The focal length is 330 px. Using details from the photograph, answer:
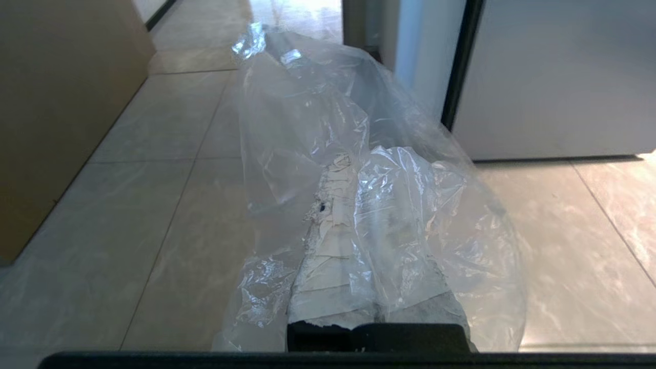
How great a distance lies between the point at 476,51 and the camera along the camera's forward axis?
773 millimetres

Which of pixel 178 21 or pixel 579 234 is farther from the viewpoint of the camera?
pixel 178 21

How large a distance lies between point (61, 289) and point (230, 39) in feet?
4.714

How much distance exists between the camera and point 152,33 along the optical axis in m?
1.924

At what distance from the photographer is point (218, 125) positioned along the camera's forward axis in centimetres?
128.0

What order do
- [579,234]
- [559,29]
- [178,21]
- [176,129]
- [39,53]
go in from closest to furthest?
1. [559,29]
2. [579,234]
3. [39,53]
4. [176,129]
5. [178,21]

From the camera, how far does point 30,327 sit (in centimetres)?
78.4

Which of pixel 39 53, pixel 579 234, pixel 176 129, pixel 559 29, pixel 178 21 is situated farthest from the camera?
pixel 178 21

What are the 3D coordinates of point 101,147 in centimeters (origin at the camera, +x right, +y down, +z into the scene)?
(-84.9, -14.4, 123.4)

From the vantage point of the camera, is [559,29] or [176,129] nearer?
[559,29]

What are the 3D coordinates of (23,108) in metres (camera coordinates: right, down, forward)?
(-0.884, -0.224, 0.955)

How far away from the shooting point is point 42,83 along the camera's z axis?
1015 millimetres

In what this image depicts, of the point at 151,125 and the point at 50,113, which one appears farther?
the point at 151,125

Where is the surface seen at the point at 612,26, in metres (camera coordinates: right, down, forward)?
(0.626, -0.352, 0.728)

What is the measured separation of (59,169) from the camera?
1062 millimetres

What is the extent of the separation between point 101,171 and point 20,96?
0.993ft

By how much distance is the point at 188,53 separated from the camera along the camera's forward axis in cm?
171.7

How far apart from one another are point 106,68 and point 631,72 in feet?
5.565

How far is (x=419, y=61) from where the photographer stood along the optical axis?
2.755 ft

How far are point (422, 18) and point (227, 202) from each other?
0.726 m

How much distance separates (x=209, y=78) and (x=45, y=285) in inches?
40.29

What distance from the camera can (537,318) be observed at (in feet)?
2.368

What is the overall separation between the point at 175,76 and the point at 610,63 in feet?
5.306
